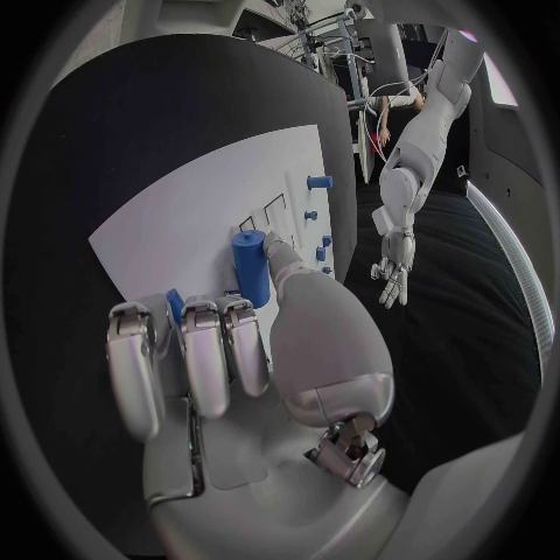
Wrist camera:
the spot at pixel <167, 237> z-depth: 4.4 in
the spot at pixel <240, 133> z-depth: 5.9 in
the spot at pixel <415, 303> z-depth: 29.7 in
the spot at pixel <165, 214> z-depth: 4.2 in
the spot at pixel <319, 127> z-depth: 11.4 in
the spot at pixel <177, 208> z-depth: 4.5 in
